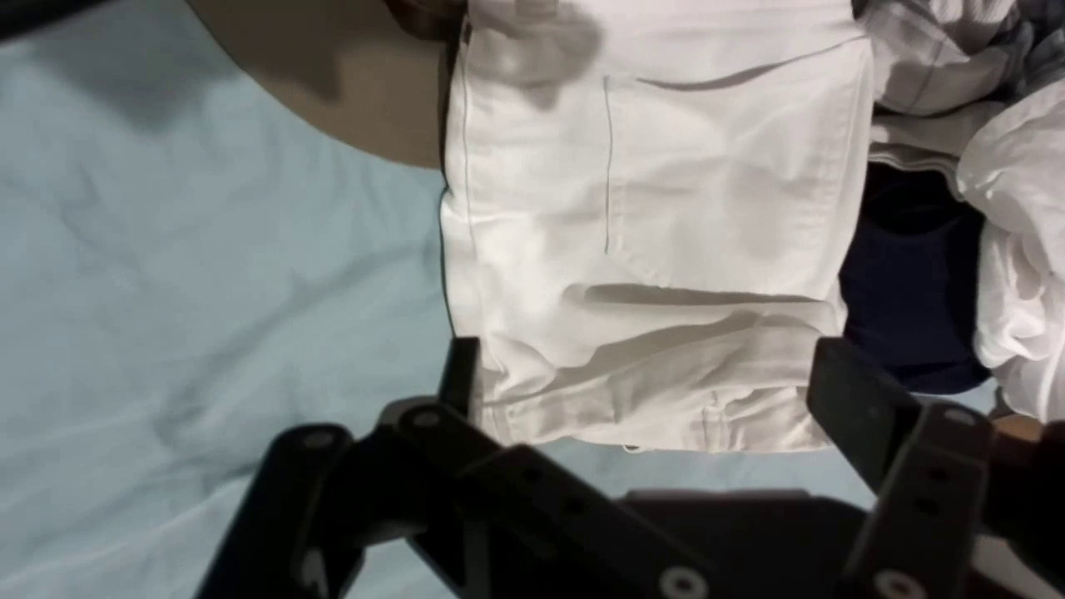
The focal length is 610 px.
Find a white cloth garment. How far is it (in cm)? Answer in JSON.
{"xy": [660, 119], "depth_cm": 31.5}
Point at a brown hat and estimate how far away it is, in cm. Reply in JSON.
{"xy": [327, 51], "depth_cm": 29.8}
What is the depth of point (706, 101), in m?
0.307
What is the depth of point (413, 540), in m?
0.116
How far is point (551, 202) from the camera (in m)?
0.355
